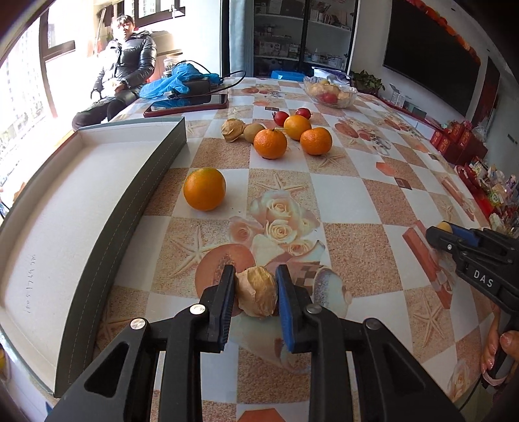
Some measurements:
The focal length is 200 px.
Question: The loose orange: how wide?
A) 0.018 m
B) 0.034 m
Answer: B) 0.034 m

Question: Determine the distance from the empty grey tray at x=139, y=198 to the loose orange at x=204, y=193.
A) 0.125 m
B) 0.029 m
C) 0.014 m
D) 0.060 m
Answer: D) 0.060 m

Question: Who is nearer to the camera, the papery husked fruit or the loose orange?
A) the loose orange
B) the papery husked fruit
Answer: B) the papery husked fruit

